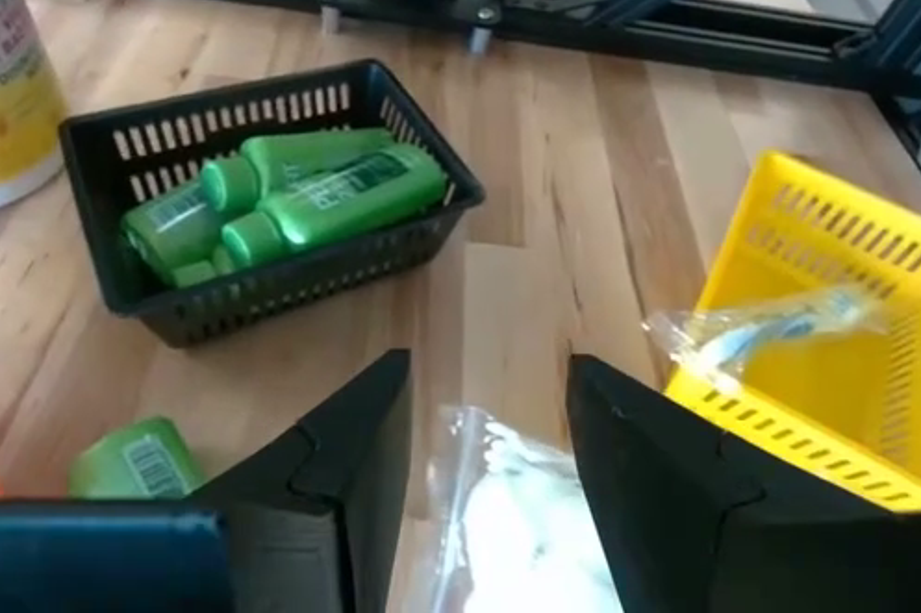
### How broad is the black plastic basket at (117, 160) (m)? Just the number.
0.153

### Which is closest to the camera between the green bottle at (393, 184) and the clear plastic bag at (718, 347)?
clear plastic bag

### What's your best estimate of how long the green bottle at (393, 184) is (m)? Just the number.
0.098

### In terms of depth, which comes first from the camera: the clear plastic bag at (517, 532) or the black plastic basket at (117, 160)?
clear plastic bag

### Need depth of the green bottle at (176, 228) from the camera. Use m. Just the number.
0.257

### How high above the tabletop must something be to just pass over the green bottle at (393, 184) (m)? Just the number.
0.055

